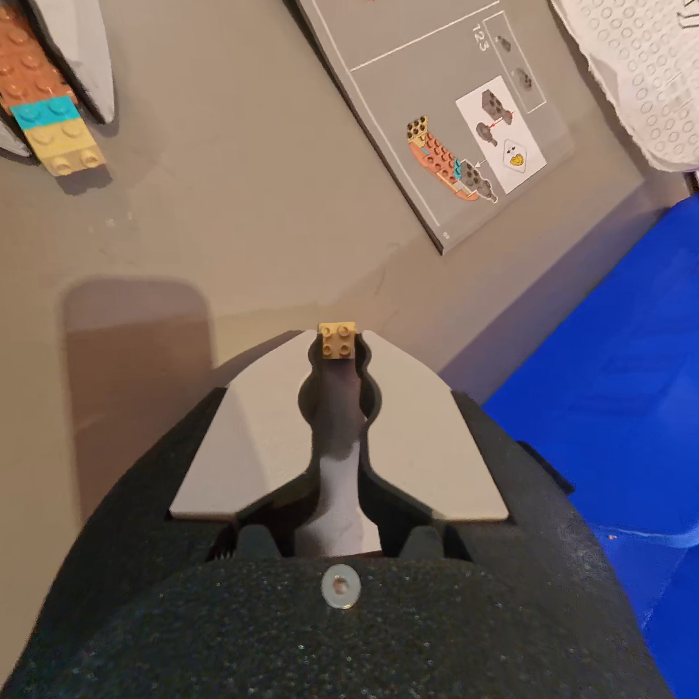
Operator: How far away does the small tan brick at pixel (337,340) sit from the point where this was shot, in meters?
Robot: 0.144 meters
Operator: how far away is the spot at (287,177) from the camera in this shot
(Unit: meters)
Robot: 0.147 meters
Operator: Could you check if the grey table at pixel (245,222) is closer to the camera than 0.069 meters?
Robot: no
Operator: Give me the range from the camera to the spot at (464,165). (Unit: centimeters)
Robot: 18.0 centimeters
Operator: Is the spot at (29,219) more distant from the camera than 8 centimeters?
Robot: yes
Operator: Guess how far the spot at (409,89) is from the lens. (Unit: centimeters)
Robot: 17.0 centimeters
